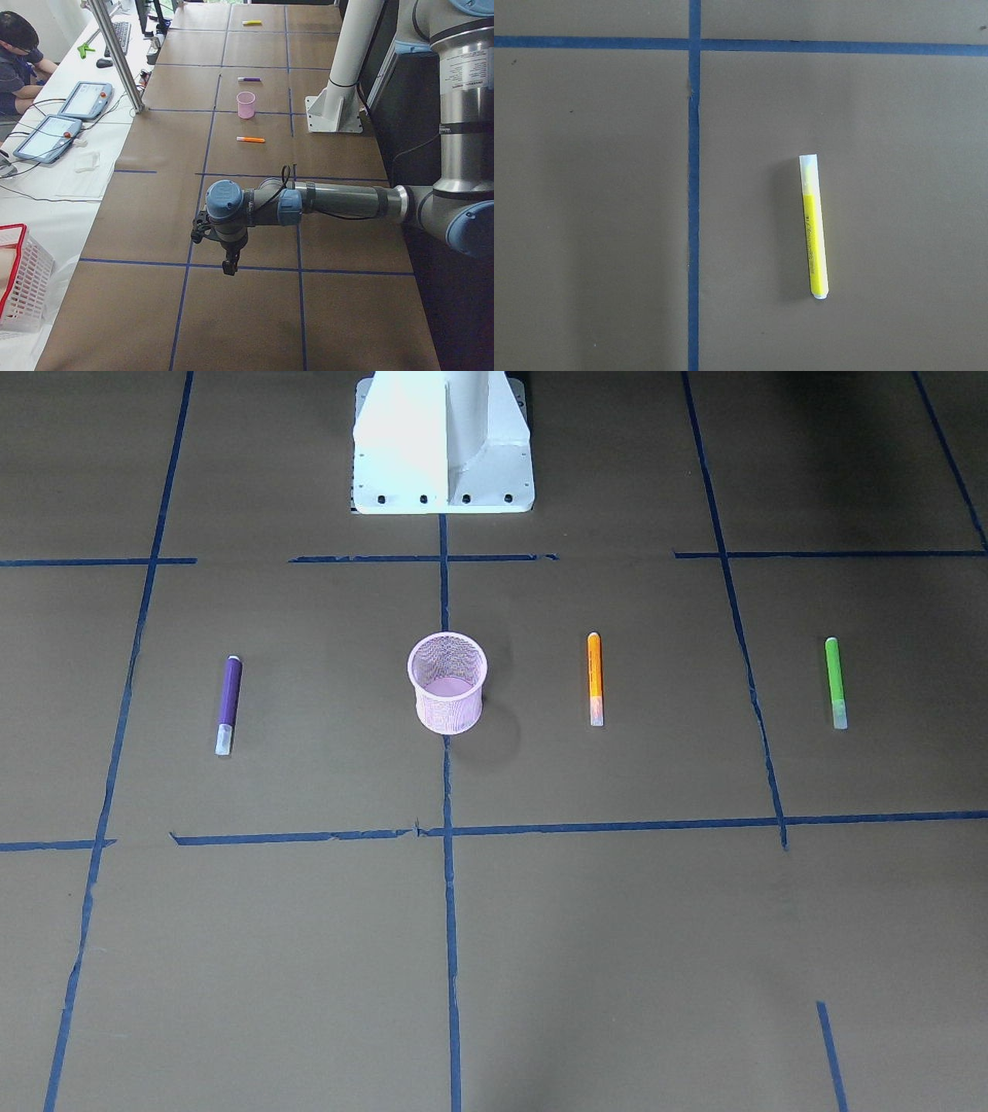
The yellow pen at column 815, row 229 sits 325 millimetres from the camera.
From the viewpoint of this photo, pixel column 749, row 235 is 333 millimetres away.
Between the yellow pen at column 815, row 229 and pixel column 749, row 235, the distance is 61 millimetres.
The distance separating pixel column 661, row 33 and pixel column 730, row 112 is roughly 93 millimetres.
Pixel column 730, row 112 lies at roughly 324 millimetres from the camera.
